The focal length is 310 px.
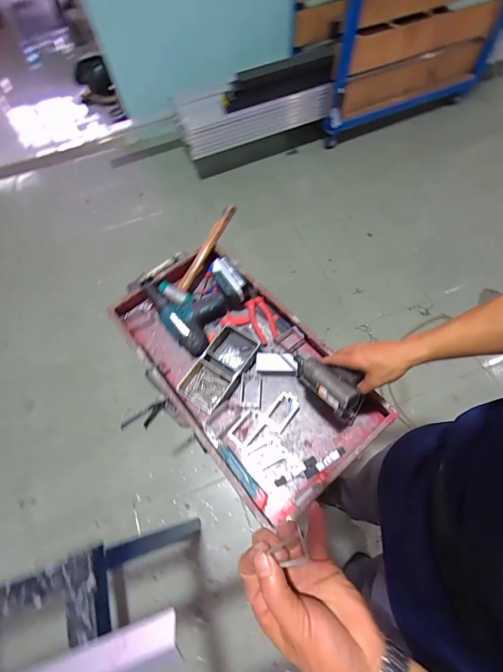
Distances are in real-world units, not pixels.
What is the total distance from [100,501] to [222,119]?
202.8 cm

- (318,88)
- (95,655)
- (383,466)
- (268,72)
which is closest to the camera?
(95,655)

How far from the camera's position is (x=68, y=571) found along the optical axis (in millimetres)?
464

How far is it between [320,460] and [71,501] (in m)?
1.133

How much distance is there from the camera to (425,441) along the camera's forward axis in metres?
0.452

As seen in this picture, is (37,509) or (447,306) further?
(447,306)

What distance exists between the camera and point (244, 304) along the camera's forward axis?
0.843 metres

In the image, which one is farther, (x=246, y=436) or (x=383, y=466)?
(x=246, y=436)

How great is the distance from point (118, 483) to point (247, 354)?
93.0 cm

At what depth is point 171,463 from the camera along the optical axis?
1.261 meters

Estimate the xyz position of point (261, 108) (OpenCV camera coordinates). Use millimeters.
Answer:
(59, -1325, 1799)

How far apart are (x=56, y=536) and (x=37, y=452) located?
13.50 inches

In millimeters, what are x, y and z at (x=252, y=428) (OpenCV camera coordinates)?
(2, 209, 698)

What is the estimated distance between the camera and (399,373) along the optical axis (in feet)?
1.644

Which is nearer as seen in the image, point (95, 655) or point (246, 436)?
point (95, 655)

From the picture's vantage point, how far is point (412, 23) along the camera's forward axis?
5.481 ft

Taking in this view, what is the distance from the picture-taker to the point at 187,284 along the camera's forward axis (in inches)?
33.18

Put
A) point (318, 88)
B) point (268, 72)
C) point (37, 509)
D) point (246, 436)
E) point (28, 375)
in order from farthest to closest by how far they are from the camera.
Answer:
point (318, 88)
point (268, 72)
point (28, 375)
point (37, 509)
point (246, 436)

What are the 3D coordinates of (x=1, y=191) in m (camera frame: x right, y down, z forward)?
(-1.622, -0.934, 1.998)

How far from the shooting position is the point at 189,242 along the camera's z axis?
174.9 cm

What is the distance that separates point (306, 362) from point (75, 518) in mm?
1223

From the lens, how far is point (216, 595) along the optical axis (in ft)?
3.525

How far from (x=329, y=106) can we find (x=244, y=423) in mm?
2085
